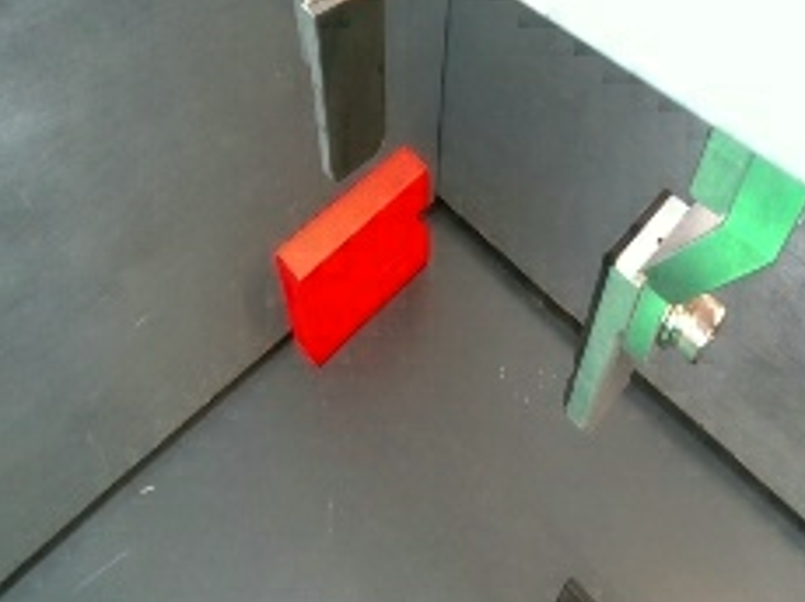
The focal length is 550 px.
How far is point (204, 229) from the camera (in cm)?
32.5
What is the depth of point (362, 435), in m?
0.33
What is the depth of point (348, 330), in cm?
35.6
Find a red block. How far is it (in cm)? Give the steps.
Location: (358, 253)
Endpoints: (322, 213), (396, 292)
Size in the image = sqrt((396 - 322)^2 + (292 - 213)^2) = 108 px
Physical size ≈ 7.0 cm
Depth = focal length * physical size / size in the image = 550 * 7.0 / 108 = 35.6 cm
